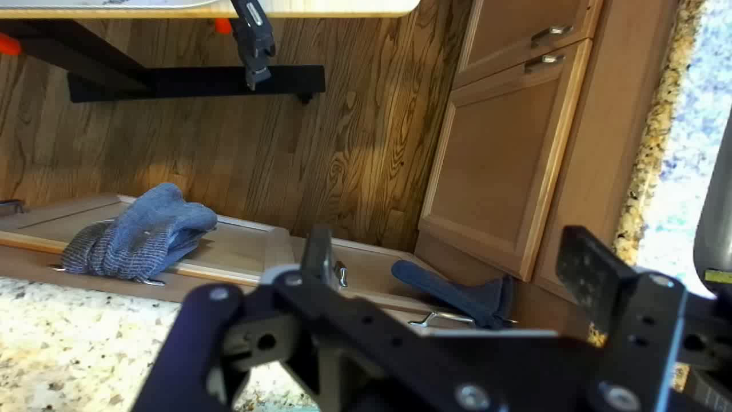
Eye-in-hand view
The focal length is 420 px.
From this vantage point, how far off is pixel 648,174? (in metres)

0.544 metres

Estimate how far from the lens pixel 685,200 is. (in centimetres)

54.4 centimetres

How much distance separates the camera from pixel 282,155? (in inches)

50.4 inches

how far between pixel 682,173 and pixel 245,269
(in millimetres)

648 millimetres

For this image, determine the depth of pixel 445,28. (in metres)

1.340 metres

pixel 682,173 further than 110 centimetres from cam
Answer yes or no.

no

